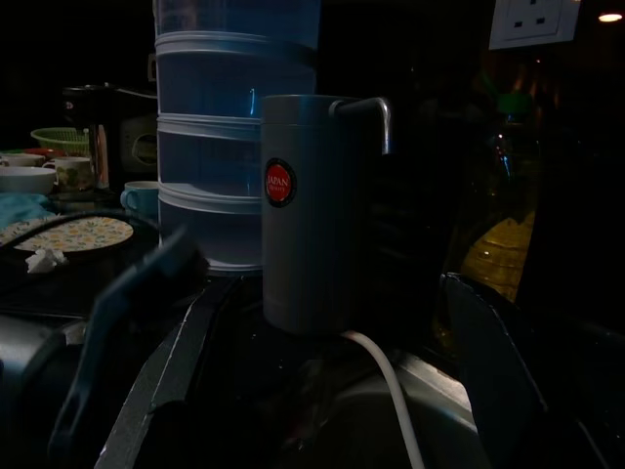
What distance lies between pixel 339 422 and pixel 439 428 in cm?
9.3

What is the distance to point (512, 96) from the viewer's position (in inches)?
13.89

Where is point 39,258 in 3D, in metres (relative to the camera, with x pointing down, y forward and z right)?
(0.044, 0.528, -0.372)

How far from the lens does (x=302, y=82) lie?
533mm

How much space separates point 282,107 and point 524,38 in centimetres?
25.1

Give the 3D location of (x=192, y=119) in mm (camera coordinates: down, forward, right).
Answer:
(-135, 500, -154)

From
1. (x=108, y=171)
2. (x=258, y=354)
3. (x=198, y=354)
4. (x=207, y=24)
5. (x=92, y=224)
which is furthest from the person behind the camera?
(x=108, y=171)

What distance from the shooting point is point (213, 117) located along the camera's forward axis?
49.6cm

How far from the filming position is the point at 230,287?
0.315 feet

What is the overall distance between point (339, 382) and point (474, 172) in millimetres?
250

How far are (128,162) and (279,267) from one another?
575 millimetres

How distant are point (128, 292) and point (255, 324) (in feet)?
0.779

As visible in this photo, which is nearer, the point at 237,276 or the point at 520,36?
the point at 520,36

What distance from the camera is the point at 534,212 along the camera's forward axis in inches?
14.20

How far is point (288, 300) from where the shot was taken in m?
0.409

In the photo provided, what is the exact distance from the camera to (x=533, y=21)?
381 millimetres

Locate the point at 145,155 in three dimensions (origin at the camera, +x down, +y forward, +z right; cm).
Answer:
(-14.7, 82.3, -35.4)

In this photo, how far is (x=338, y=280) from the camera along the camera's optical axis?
39.9 cm

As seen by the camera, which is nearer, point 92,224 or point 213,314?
point 213,314

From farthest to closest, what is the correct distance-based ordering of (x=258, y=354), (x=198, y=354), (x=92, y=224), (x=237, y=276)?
(x=92, y=224)
(x=237, y=276)
(x=258, y=354)
(x=198, y=354)

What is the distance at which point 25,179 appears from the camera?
0.815 meters

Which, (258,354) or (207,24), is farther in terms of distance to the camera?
(207,24)

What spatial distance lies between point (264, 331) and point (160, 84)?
348mm
